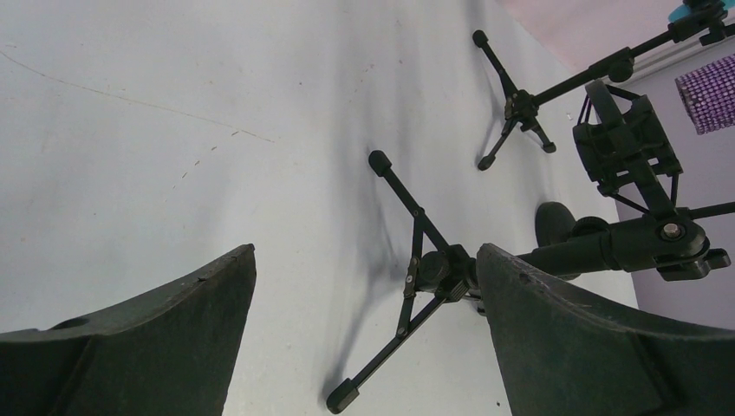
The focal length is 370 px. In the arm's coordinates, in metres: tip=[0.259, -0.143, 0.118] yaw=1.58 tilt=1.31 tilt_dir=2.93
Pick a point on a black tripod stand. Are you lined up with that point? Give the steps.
Black tripod stand: pixel (614, 67)
Where the gripper would land if lowered vertically: (253, 289)
Gap right in the picture ~ 0.309 m
Gap up in the picture ~ 0.244 m
Picture right, in the arm's axes = (cos(yaw), sin(yaw)) = (cos(1.58), sin(1.58)) = (-0.009, 1.000)
Picture up, in the arm's axes = (-sin(yaw), cos(yaw)) = (-1.000, -0.009)
Move = gap right * picture right + gap up * picture up = 0.309 * (-0.009, 1.000) + 0.244 * (-1.000, -0.009) = (-0.247, 0.307) m
New position = tip + move = (0.259, -0.143) + (-0.247, 0.307) = (0.012, 0.164) m
Length of the move = sqrt((-0.247)**2 + 0.307**2) = 0.394 m
Lined up (within 0.02 m)? 0.394 >= 0.02, so no
